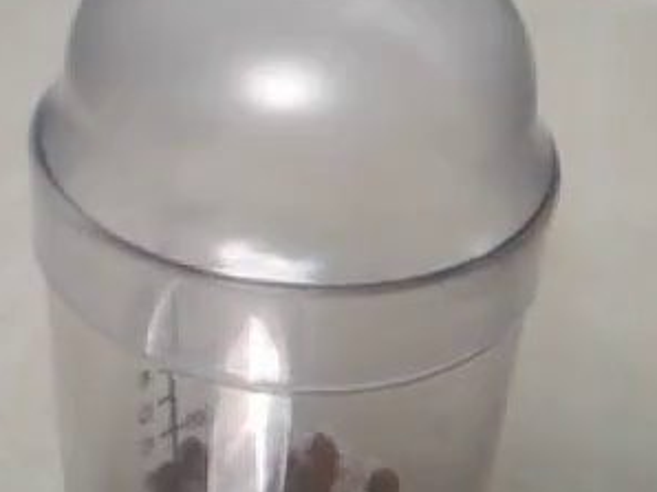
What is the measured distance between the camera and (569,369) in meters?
0.365

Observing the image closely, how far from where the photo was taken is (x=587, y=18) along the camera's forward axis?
2.034ft

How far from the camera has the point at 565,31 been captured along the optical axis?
1.974ft

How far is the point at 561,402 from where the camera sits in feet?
1.148

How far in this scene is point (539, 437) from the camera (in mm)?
336

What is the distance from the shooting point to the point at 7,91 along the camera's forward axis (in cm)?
47.7

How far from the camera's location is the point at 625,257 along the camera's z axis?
1.386 ft

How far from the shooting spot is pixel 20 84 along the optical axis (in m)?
0.484
